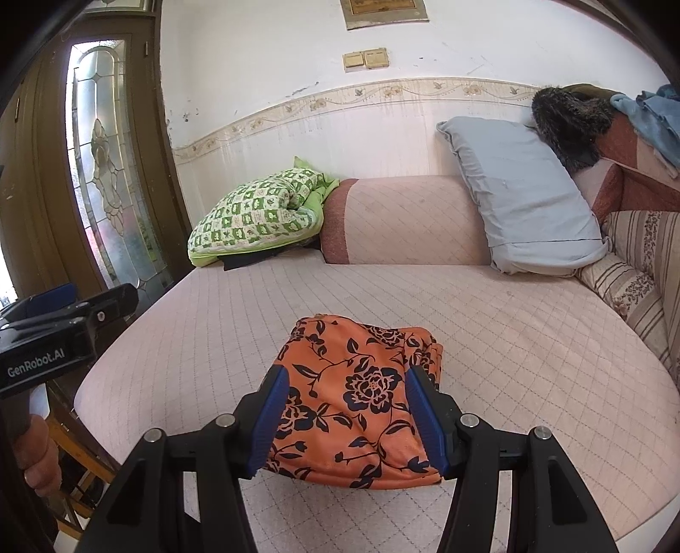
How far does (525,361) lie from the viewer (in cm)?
34.5

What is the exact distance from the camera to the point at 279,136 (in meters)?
0.853

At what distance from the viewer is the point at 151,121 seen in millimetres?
859

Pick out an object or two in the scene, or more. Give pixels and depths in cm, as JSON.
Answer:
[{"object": "garment", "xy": [361, 400], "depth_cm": 28.0}]

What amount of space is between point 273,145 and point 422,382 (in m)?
1.047

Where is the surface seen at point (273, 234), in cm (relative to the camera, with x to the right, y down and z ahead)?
(-20.0, -18.0, 72.1)

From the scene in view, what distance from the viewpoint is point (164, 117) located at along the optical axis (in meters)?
0.869

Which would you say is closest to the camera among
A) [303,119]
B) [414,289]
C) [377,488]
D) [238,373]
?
[377,488]

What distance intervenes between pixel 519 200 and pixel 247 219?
0.745m

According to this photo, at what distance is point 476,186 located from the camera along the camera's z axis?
1.865 ft

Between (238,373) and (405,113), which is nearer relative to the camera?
(238,373)

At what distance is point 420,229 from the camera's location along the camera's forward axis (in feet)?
2.201

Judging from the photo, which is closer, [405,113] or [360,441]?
[360,441]

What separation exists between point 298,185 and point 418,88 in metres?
0.539

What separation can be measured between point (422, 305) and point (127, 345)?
73.8 centimetres

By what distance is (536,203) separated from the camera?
0.504 metres

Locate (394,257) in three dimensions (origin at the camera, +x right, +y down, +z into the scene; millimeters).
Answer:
(145, -108, 710)

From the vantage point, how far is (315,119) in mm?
788
